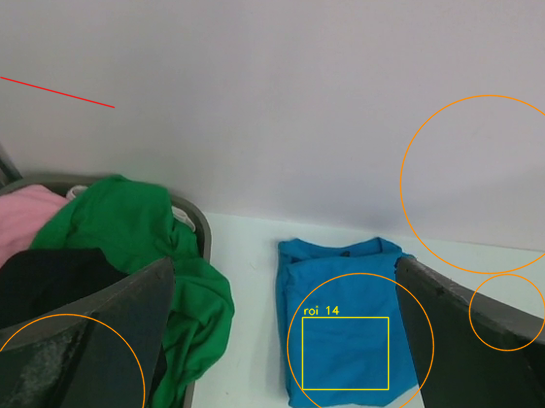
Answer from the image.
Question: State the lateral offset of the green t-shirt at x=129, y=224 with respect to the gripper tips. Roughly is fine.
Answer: Probably 0.19 m to the left.

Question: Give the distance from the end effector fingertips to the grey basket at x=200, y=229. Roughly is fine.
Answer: About 0.35 m straight-line.

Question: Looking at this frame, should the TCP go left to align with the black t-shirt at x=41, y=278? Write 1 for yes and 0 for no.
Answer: 1

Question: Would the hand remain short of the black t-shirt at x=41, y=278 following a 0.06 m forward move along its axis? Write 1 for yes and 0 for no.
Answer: 1

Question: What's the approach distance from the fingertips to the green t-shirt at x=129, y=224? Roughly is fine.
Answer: It's 0.21 m.

